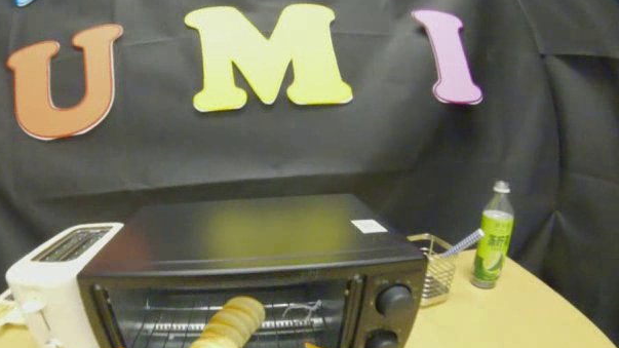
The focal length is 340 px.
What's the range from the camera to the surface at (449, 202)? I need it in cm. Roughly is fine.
81 centimeters.
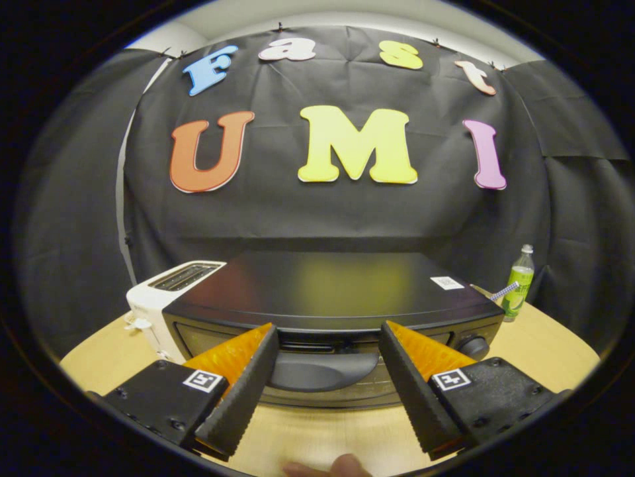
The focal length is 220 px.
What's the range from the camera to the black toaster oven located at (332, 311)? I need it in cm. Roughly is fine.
17 centimeters.
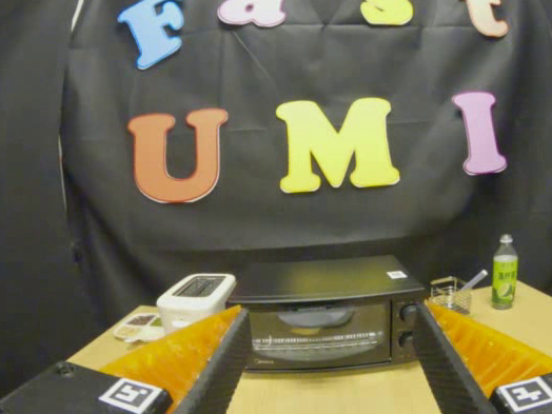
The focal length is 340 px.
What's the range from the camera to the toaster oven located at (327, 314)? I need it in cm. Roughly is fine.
52 centimeters.
